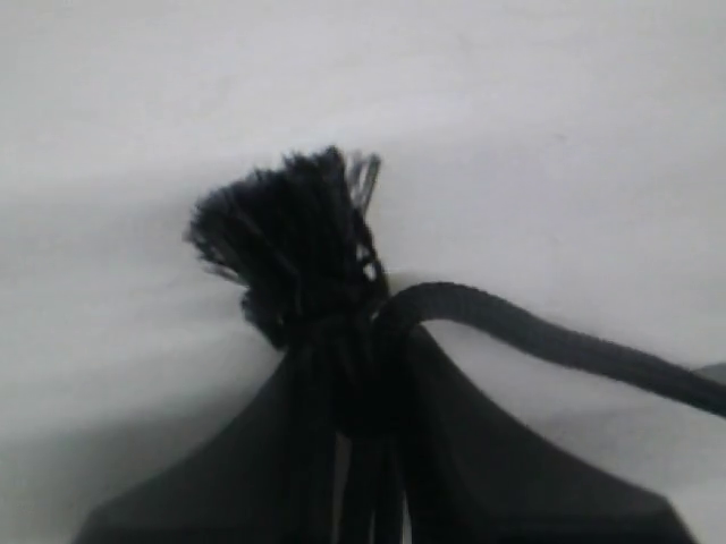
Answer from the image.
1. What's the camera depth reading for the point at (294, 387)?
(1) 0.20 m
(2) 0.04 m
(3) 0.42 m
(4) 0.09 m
(4)
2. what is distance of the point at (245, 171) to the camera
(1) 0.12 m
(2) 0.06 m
(1)
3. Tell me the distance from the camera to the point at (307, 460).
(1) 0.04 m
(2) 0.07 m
(2)
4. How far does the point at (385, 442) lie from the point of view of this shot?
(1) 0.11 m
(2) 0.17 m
(1)
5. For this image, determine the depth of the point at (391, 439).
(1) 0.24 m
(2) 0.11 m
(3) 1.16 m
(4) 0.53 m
(2)
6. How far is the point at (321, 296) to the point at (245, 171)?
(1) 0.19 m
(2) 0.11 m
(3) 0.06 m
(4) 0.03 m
(4)
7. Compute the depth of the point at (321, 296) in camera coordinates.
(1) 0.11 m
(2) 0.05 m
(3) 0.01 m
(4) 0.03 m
(1)
